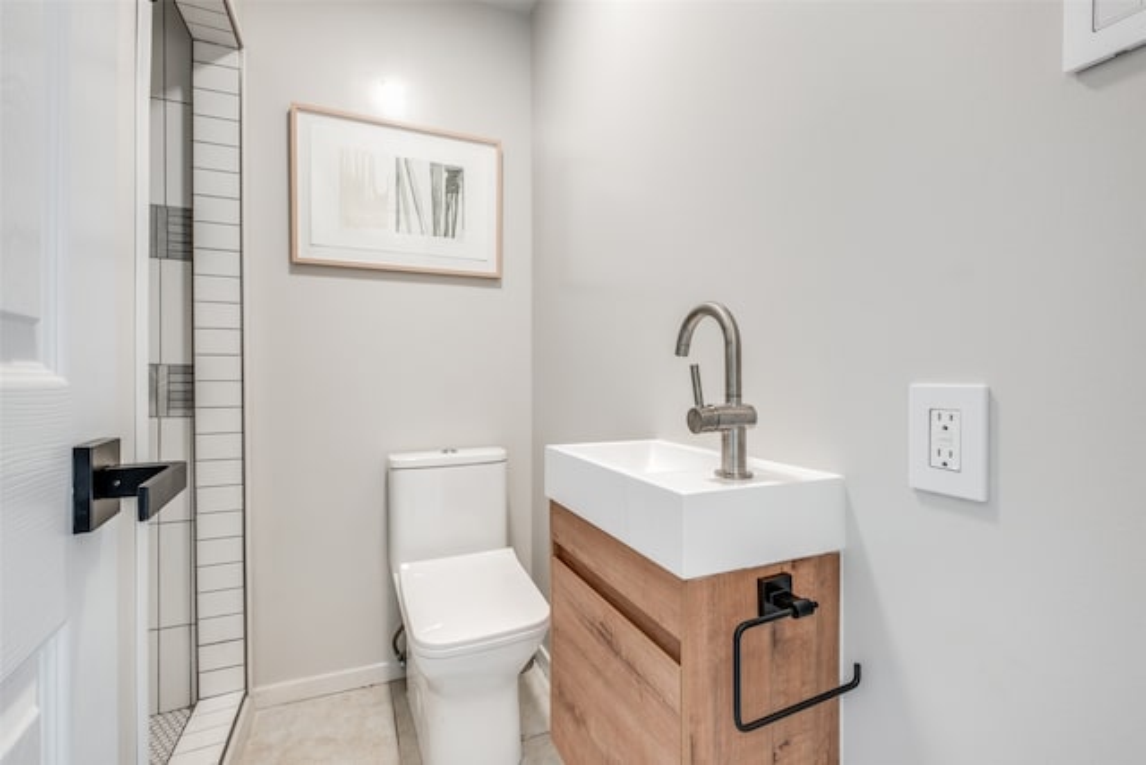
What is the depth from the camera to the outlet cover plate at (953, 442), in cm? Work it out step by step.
Edge pixels: (950, 383), (950, 497)
Actual size across the view ~ 13.0 cm
Apparent size = 497 - 383 = 114 px
Focal length ~ 530 px
Distance from the camera = focal length * actual size / apparent size = 530 * 13.0 / 114 = 60.4 cm
